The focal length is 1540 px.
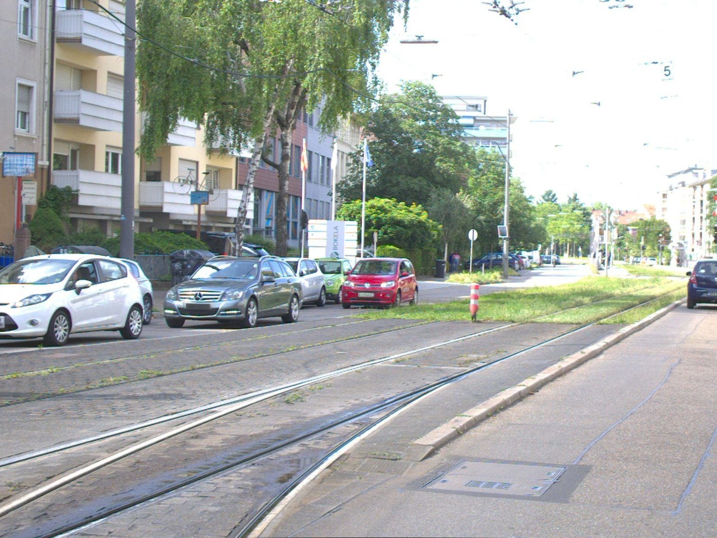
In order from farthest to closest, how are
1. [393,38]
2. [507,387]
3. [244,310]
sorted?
[393,38], [244,310], [507,387]

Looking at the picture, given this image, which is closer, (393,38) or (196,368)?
(196,368)

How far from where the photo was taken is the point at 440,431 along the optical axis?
12.5 meters

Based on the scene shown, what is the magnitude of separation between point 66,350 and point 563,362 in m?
6.88

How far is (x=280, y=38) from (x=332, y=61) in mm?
3124

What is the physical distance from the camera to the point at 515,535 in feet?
27.7

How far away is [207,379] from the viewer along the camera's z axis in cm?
1711

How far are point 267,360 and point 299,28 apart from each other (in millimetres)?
22781

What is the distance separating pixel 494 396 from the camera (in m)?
15.4

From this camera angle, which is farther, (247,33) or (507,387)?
(247,33)

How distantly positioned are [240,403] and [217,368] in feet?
13.5

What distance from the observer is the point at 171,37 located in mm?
41936

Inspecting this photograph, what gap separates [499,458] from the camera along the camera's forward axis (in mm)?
11476

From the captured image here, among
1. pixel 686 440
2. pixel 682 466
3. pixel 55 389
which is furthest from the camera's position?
pixel 55 389

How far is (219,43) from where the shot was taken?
44.6 m

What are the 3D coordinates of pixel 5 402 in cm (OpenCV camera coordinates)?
(-329, 123, 1432)

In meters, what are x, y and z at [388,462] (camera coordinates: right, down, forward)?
(0.22, 1.38, 10.99)

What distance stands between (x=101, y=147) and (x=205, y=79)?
51.8 ft

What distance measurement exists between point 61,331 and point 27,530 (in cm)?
1584

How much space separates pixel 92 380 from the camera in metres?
16.8

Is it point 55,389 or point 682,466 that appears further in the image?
point 55,389

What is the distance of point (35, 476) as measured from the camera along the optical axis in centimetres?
990

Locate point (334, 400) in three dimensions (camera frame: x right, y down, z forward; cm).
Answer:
(-23, 130, 1528)
